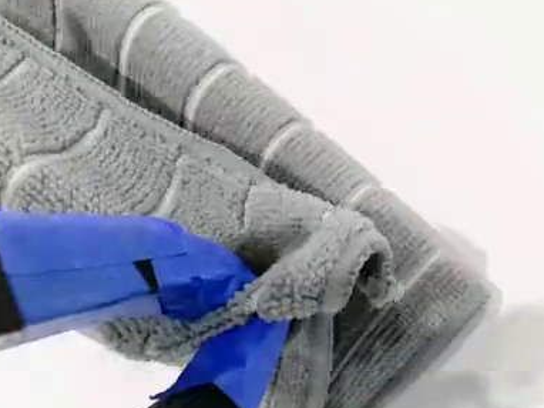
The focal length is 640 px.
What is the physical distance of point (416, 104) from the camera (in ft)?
0.559

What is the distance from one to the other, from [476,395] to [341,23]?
0.114m

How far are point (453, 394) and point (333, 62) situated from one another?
10.4 cm

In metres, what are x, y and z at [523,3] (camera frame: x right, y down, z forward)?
(0.060, -0.048, 0.152)

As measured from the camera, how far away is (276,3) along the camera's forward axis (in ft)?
0.599

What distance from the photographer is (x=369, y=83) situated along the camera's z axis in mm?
175

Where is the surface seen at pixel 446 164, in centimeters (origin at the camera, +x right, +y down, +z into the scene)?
(4.7, -1.1, 17.1)

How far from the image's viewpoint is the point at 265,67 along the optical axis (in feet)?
0.620

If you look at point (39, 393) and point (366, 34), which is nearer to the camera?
point (366, 34)

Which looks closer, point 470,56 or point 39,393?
point 470,56

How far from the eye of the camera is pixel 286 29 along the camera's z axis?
7.21 inches

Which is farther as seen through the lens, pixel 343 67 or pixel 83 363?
pixel 83 363

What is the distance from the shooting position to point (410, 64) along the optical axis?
0.168 metres

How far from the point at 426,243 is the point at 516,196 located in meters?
0.026

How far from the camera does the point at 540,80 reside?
0.507 ft

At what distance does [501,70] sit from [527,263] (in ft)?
0.168

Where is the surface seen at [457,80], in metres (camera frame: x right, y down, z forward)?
(0.048, -0.032, 0.164)

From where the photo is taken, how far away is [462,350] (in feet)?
0.600

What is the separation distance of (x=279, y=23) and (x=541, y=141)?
78 millimetres

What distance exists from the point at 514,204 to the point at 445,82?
0.037m

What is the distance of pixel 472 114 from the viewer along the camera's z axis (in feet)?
0.538
